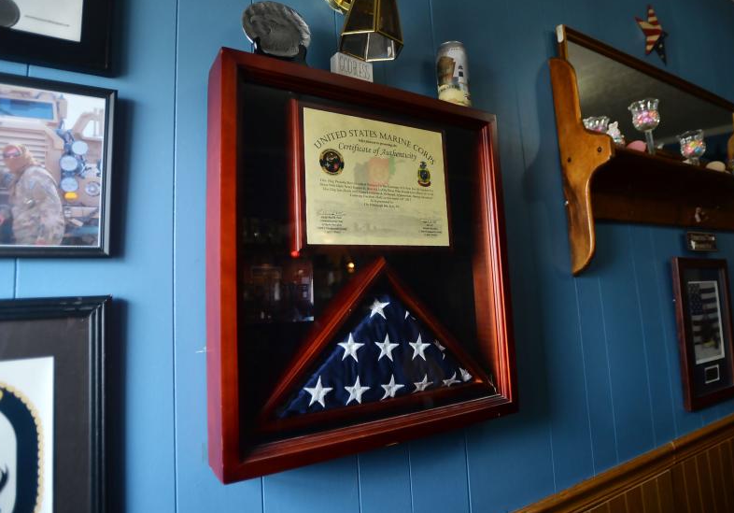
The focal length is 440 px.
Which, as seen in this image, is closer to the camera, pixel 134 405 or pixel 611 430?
pixel 134 405

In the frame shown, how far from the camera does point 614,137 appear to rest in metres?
1.36

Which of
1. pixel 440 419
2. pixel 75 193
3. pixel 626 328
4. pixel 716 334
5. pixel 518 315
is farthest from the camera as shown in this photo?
pixel 716 334

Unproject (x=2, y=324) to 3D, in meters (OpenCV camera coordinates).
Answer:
(-0.49, 0.09, 0.60)

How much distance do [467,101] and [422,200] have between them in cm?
29

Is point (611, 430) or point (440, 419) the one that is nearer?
point (440, 419)

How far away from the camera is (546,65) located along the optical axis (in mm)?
1373

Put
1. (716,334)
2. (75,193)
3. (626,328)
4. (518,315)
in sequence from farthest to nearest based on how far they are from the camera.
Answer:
(716,334) > (626,328) > (518,315) > (75,193)

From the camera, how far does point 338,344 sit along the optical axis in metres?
0.79

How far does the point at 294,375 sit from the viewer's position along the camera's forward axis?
74 centimetres

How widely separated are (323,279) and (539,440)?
2.56ft

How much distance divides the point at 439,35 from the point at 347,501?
1.11 meters

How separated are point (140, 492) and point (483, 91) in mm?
1184

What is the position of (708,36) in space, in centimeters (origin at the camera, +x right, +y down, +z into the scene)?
(166, -107, 210)

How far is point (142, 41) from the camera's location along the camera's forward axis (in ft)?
2.50

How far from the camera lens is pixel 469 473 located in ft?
3.37

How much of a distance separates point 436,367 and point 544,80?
1.00m

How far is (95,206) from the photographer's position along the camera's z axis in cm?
68

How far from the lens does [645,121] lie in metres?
1.47

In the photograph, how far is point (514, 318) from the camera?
1166 millimetres

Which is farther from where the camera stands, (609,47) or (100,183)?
(609,47)

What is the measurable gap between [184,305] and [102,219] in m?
0.18

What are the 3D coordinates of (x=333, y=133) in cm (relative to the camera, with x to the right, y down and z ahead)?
(-6, -23, 81)
